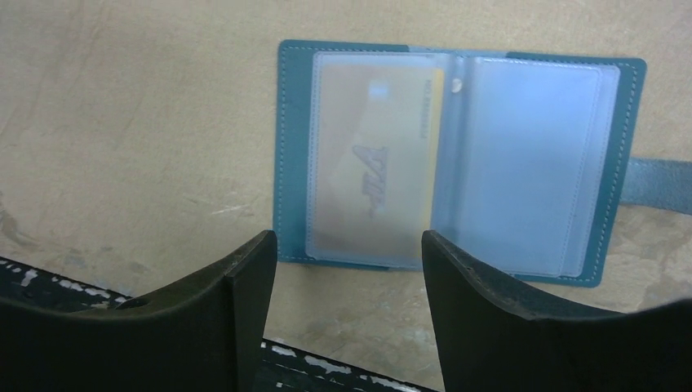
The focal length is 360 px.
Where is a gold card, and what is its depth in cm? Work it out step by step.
Location: (378, 102)
Edge pixels: (368, 261), (379, 65)
Apparent size = sqrt((379 - 368)^2 + (261 - 65)^2) = 196 px
Physical size: about 9.3 cm
Distance = focal length * physical size / apparent size = 360 * 9.3 / 196 = 17.1 cm
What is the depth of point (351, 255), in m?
0.175
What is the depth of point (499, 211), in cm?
16.4
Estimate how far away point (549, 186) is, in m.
0.161
